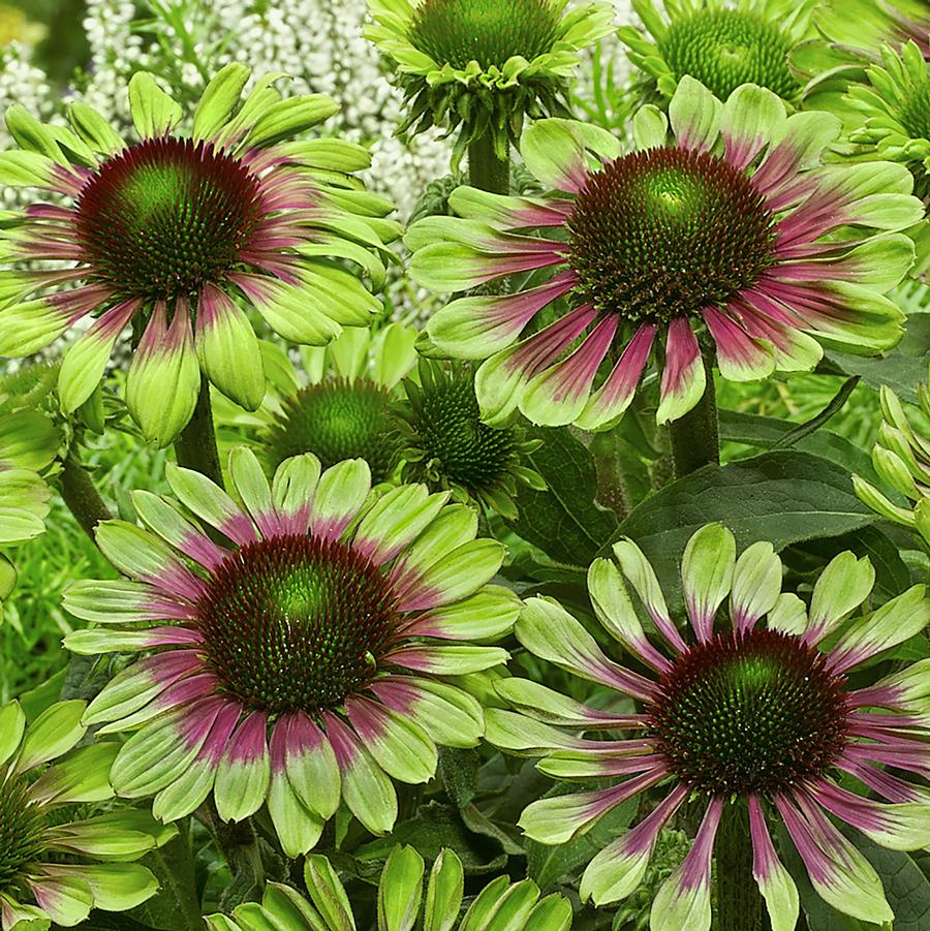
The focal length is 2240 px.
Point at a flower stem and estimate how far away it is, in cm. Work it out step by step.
Position in the image: (696, 432)
Opposite edges: (686, 474), (712, 365)
Size in pixels = √((712 − 686)² + (474 − 365)²) = 112 px
True size ≈ 2.3 cm
Distance = focal length × true size / size in pixels = 2240 × 2.3 / 112 = 46.0 cm
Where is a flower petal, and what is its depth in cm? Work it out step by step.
Position in the image: (707, 576)
Opposite edges: (700, 640), (714, 524)
Size in pixels = √((714 − 700)² + (640 − 524)²) = 117 px
True size ≈ 2.2 cm
Distance = focal length × true size / size in pixels = 2240 × 2.2 / 117 = 42.1 cm
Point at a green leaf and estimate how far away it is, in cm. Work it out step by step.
Position in the image: (747, 508)
Opposite edges: (605, 548), (850, 486)
Size in pixels = √((850 − 605)² + (548 − 486)²) = 253 px
True size ≈ 5.1 cm
Distance = focal length × true size / size in pixels = 2240 × 5.1 / 253 = 45.2 cm
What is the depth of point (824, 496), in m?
0.45
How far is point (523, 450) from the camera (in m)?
0.49
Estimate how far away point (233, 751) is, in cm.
40.5
